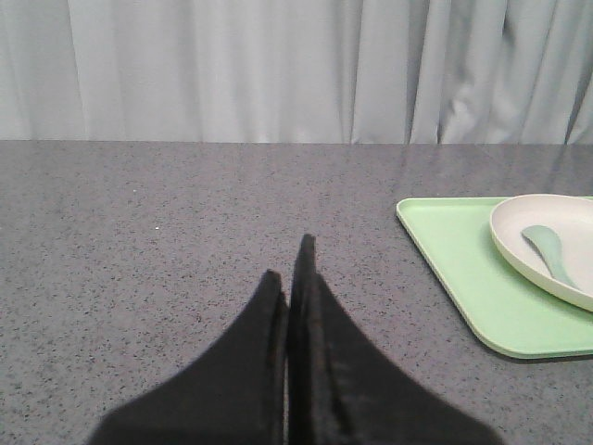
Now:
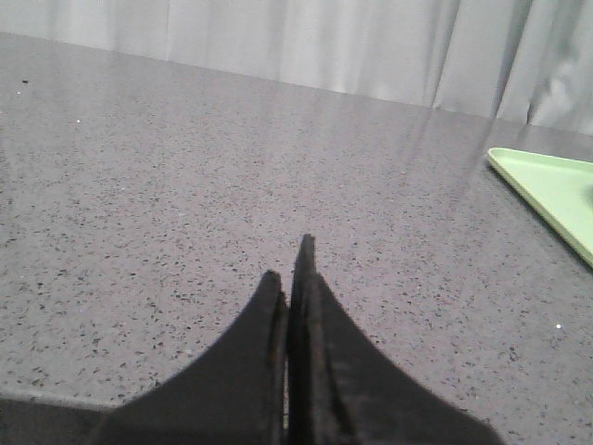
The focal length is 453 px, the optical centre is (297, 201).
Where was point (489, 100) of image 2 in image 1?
[401, 128]
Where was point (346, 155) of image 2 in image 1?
[269, 240]
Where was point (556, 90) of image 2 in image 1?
[459, 110]
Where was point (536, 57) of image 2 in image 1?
[436, 85]
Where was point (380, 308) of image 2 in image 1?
hidden
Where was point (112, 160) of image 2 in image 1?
[44, 315]
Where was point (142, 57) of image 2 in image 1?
[62, 141]
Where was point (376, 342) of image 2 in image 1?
out of view
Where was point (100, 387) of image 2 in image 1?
out of view
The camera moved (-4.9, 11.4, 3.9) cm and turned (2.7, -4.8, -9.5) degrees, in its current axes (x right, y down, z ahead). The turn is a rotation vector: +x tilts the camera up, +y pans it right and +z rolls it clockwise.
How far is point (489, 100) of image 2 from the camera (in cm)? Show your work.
In image 1: (401, 128)
Lens distortion: small
With the camera's turn undone = (401, 128) rotated by (-2.7, 4.8, 9.5) degrees = (450, 170)
Disparity in y = 170 − 100 = 70 px
Pixels from centre = 170 − 201 = -31 px
Depth = (focal length × move down − pixels from centre × move ahead) ÷ disparity = (453 × 11.4 − (-31) × 3.9) ÷ 70 = (5164.2 − (-120.9)) ÷ 70 = 5285.1 ÷ 70 = 75.5 cm
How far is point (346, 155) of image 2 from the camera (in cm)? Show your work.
In image 1: (269, 240)
Lens distortion: small
With the camera's turn undone = (269, 240) rotated by (-2.7, 4.8, 9.5) degrees = (299, 259)
Disparity in y = 259 − 155 = 104 px
Pixels from centre = 259 − 201 = 58 px
Depth = (focal length × move down − pixels from centre × move ahead) ÷ disparity = (453 × 11.4 − 58 × 3.9) ÷ 104 = (5164.2 − 226.2) ÷ 104 = 4938 ÷ 104 = 47.5 cm
